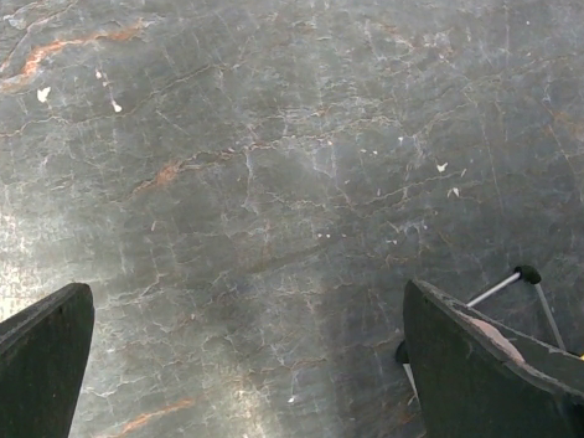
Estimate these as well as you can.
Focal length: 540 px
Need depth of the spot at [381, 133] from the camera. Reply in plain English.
Estimated at 43.7 centimeters.

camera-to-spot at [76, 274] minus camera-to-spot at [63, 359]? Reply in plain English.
By about 23.3 centimeters.

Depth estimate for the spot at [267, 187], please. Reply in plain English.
Around 40.3 centimeters.

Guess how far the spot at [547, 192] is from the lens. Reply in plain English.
Roughly 50.6 centimeters from the viewpoint.

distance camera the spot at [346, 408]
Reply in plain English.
43.9 centimeters.

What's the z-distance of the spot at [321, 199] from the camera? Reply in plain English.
Somewhere near 42.0 centimeters.

